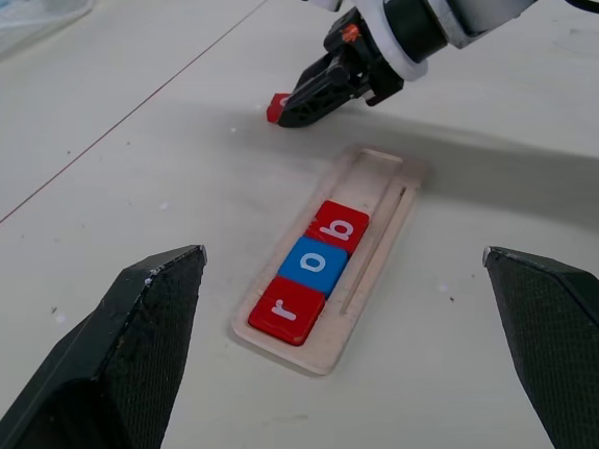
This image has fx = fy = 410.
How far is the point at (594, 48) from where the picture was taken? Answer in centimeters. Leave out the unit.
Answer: 38.9
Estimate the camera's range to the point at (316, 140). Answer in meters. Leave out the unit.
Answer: 0.309
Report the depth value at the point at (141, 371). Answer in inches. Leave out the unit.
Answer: 2.7
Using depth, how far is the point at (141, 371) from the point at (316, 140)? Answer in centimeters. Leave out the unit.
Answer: 26.0
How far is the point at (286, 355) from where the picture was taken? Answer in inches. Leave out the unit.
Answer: 7.8
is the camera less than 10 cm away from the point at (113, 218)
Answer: No.
